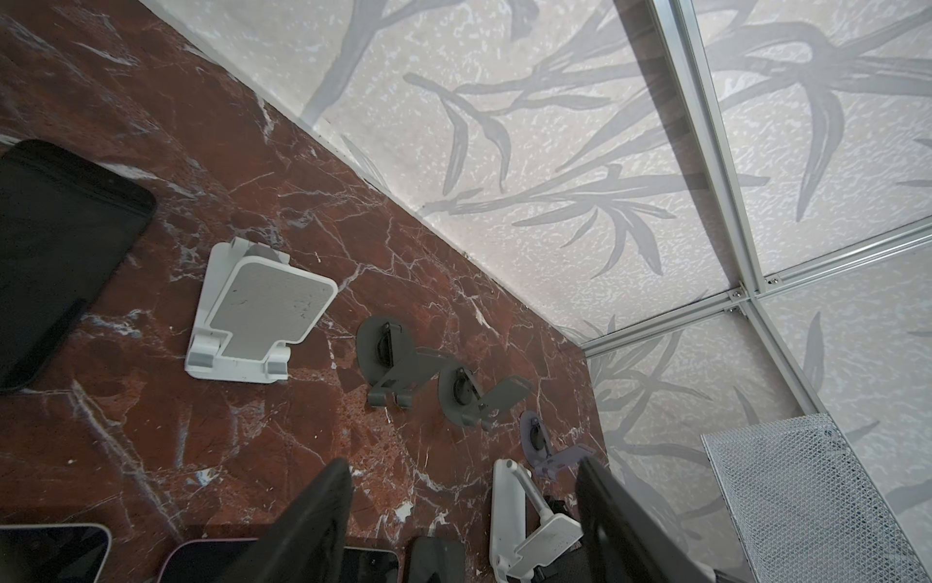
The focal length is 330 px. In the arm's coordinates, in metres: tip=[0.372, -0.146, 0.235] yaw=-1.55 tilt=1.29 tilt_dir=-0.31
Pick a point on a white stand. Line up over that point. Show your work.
White stand: pixel (263, 302)
Spot straight below the gripper: (200, 533)
Error right in the image ≈ -0.035 m, after correcting for the viewing angle (in raw pixels, the point is right of the landing spot)
Error up in the image ≈ 0.116 m
Image right, in the arm's axes = (cos(yaw), sin(yaw)) = (cos(-1.55), sin(-1.55)) = (0.021, -1.000)
Image up, in the arm's axes = (-sin(yaw), cos(yaw)) = (1.000, 0.021)
Move = error right × image right + error up × image up = -0.035 × (0.021, -1.000) + 0.116 × (1.000, 0.021) = (0.115, 0.037) m
Target = tip + move = (0.372, -0.146) + (0.115, 0.037) = (0.487, -0.109) m
Length of the move = √(0.115² + 0.037²) = 0.121 m
Already lined up (within 0.02 m)? 0.121 ≥ 0.02, so no
